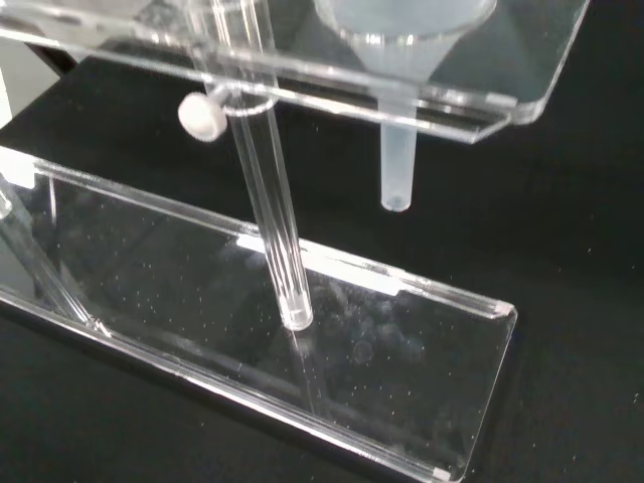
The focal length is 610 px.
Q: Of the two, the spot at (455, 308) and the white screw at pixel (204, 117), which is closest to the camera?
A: The white screw at pixel (204, 117).
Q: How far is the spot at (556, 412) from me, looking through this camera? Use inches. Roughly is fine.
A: About 11 in.
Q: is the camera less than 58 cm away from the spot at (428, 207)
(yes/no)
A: Yes.
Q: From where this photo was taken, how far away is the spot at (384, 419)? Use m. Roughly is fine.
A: About 0.27 m.
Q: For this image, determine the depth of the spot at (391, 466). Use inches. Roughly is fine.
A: About 10 in.
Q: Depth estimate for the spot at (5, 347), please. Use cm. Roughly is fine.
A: About 32 cm.
